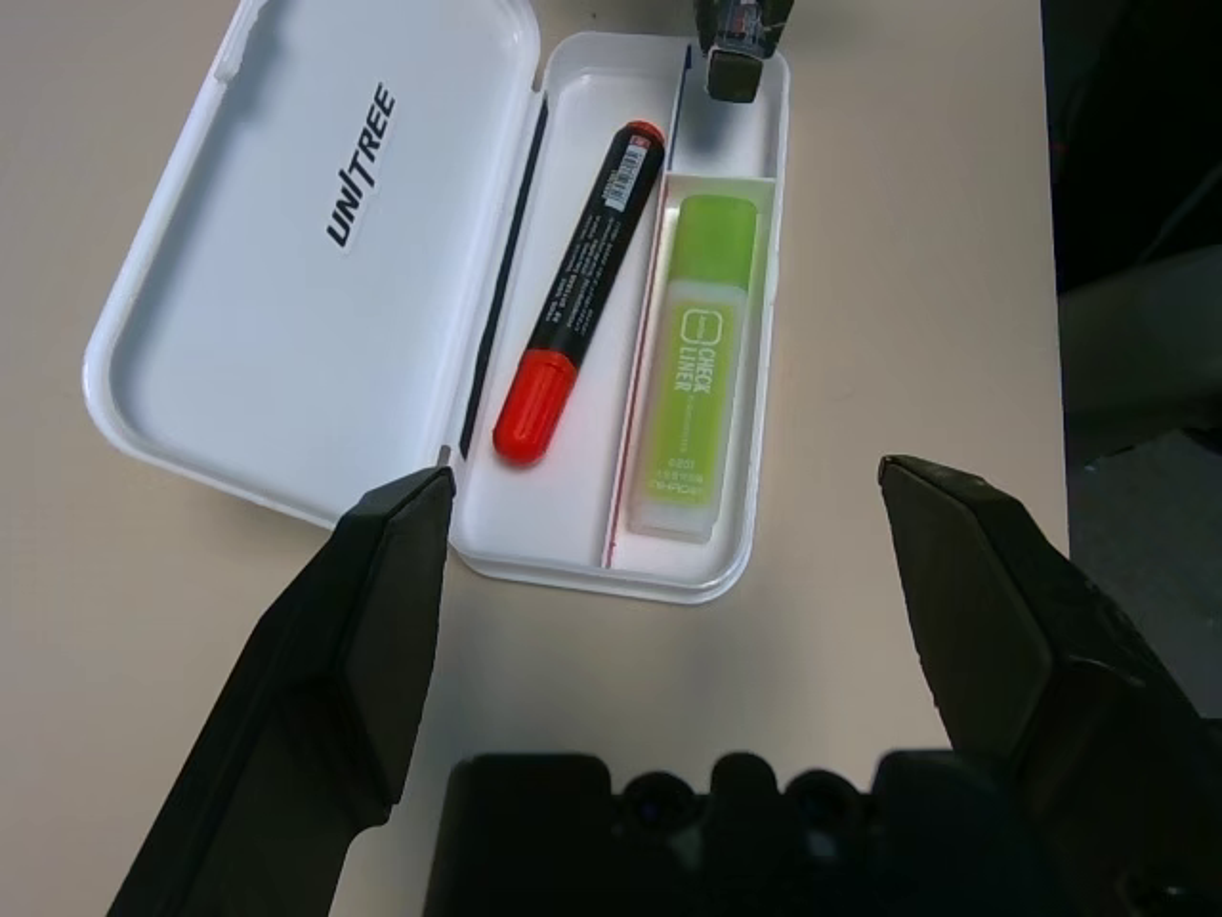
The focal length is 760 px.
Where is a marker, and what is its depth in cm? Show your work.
Pixel: (558, 344)
Endpoints: (554, 283), (605, 303)
Apparent size = sqrt((605 - 554)**2 + (303 - 283)**2) = 55 px
Real size ~ 1.7 cm
Depth = focal length * real size / apparent size = 760 * 1.7 / 55 = 23.5 cm
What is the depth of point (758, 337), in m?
0.223
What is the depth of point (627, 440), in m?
0.219
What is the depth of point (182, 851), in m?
0.063
